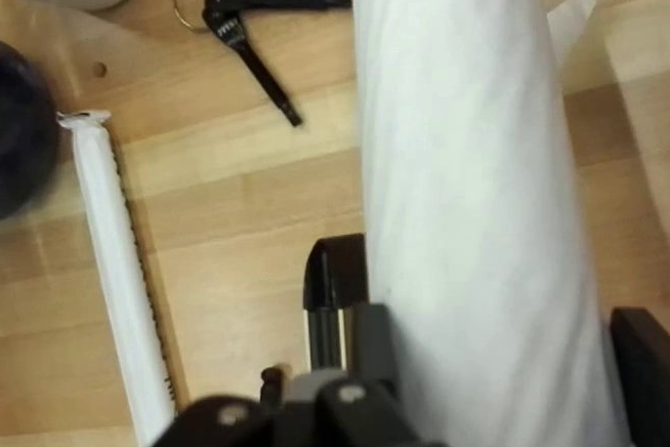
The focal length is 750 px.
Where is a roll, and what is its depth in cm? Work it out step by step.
Pixel: (474, 180)
Edges: (365, 227), (581, 210)
Size in the image = sqrt((581 - 365)^2 + (227 - 210)^2) = 217 px
Actual size: about 4.6 cm
Depth = focal length * actual size / size in the image = 750 * 4.6 / 217 = 15.9 cm
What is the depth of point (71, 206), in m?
0.37
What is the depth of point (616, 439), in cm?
14.4
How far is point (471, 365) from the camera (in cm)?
14.2
